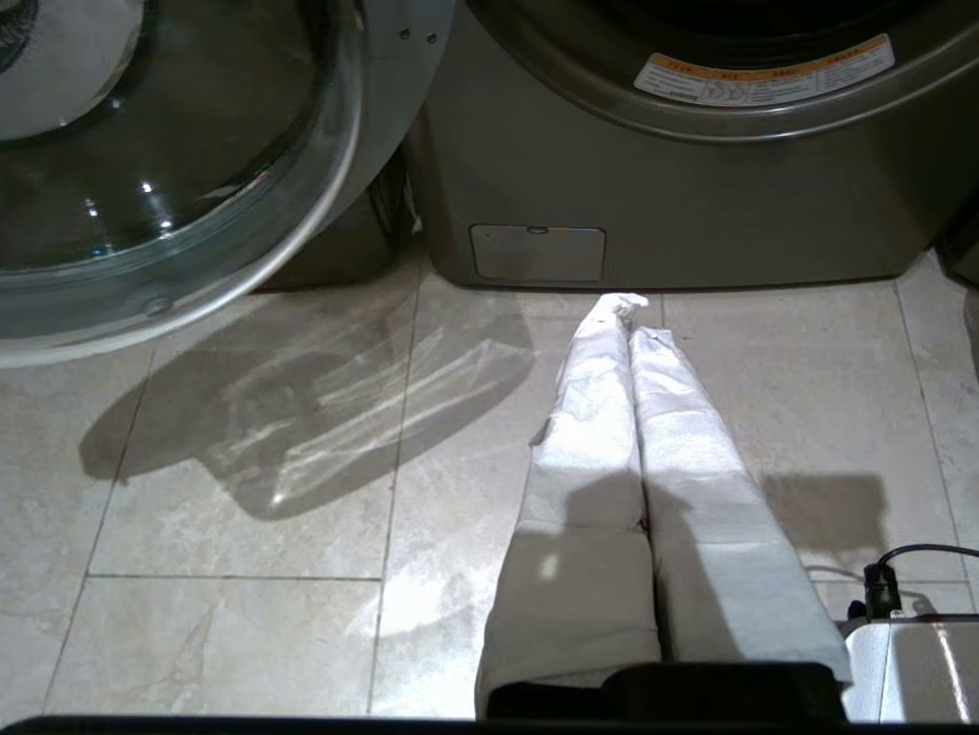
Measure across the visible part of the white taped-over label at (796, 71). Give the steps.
Real span: about 24.4 cm
Edges: (634, 85), (894, 63)
Span in the image = sqrt((894 - 634)^2 + (85 - 63)^2) = 261 px
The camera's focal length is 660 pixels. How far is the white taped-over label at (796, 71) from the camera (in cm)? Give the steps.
Depth = focal length * real span / span in the image = 660 * 24.4 / 261 = 61.7 cm
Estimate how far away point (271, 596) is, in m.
0.722
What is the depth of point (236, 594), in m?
0.722
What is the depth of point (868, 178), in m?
0.717
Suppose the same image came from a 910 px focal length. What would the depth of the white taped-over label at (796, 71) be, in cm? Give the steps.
Depth = focal length * real span / span in the image = 910 * 24.4 / 261 = 85.1 cm
